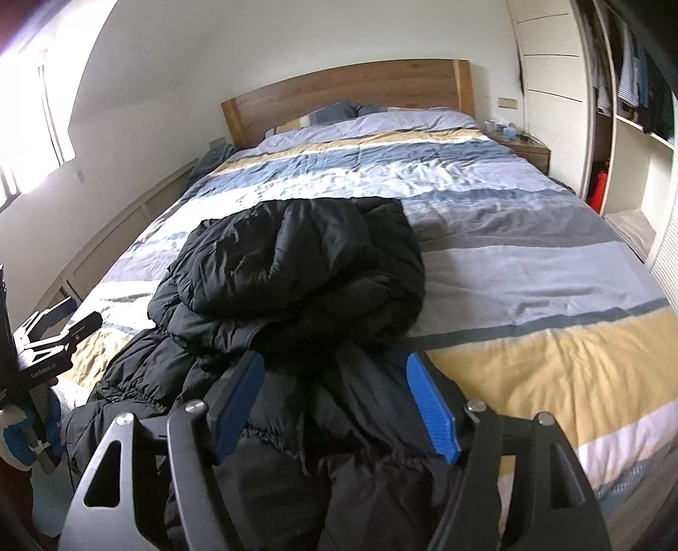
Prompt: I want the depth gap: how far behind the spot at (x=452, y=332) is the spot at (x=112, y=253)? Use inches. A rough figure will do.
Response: 34 inches

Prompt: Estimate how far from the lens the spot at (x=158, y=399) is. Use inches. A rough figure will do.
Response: 10 inches

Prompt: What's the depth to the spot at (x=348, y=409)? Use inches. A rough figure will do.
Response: 9 inches

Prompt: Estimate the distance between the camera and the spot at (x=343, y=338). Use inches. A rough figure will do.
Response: 11 inches

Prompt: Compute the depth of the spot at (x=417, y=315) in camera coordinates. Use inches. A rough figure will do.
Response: 13 inches

